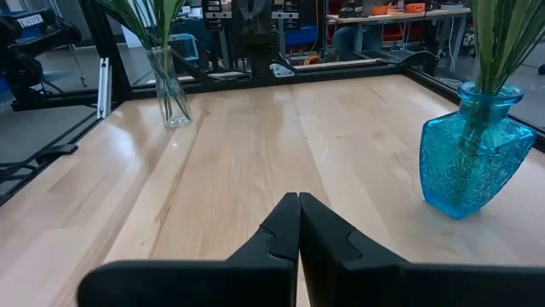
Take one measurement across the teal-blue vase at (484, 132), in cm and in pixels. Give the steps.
Real size ≈ 12.9 cm
Edges: (424, 197), (523, 91)
Size in the image = √((523 - 424)² + (197 - 91)²) = 145 px
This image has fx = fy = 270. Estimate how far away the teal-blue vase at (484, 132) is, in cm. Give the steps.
Depth = focal length × real size / size in the image = 270 × 12.9 / 145 = 24.0 cm
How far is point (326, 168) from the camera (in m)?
0.37
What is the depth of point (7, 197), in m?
0.37
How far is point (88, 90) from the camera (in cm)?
71.7
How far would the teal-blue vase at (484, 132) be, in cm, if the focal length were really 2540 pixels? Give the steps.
Depth = focal length × real size / size in the image = 2540 × 12.9 / 145 = 226.0 cm
